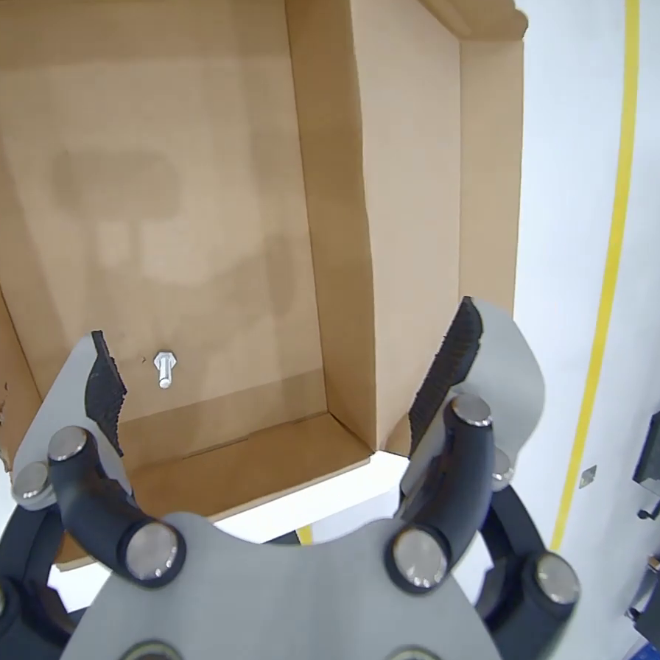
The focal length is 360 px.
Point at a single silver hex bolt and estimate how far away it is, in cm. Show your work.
Position in the image: (163, 368)
Opposite edges: (165, 351), (165, 388)
Span in pixels = 388 - 351 = 37 px
Actual span ~ 2.7 cm
Distance = focal length * actual span / span in pixels = 360 * 2.7 / 37 = 26.3 cm
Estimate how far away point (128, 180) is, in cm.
21.8
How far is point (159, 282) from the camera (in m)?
0.239
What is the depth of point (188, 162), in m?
0.226
